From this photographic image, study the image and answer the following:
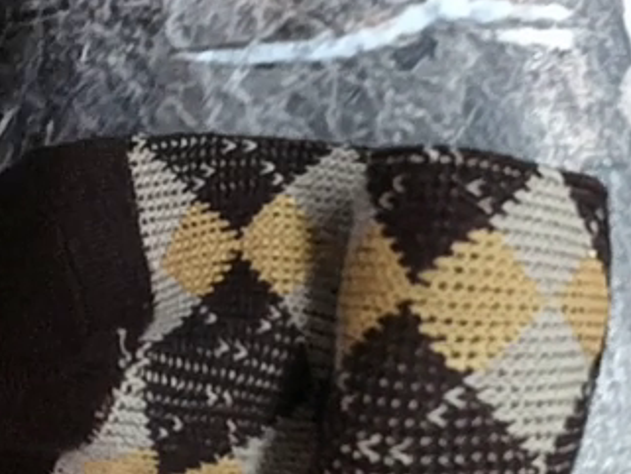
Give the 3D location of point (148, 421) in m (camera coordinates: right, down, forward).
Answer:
(-0.024, 0.026, 0.092)

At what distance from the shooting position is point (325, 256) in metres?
0.096

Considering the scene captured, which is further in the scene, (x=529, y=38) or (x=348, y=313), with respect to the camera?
(x=529, y=38)

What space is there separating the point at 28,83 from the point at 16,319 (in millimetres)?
45

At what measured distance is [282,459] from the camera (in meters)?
0.095

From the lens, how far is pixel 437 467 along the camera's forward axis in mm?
70

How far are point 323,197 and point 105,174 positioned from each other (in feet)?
0.108

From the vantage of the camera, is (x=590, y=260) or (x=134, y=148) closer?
(x=590, y=260)

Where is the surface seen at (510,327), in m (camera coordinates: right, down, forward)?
(0.021, 0.010, 0.072)

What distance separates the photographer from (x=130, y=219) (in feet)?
0.317

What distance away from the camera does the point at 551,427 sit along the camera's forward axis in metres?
0.072

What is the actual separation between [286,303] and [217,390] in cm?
1.6

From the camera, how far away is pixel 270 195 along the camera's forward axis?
0.097 metres

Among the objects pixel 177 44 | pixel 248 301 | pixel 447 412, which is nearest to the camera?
pixel 447 412

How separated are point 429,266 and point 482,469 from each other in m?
0.023

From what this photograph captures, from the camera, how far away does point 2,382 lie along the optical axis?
0.308ft

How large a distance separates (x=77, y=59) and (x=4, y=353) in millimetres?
53

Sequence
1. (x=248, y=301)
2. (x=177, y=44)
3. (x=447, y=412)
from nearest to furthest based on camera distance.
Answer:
1. (x=447, y=412)
2. (x=248, y=301)
3. (x=177, y=44)

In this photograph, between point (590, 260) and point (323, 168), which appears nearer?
point (590, 260)

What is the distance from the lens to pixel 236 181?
3.85 inches

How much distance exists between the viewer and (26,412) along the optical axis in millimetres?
93

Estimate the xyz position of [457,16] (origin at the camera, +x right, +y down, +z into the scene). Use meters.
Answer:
(0.025, -0.040, 0.115)

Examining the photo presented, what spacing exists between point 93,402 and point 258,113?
5.4cm
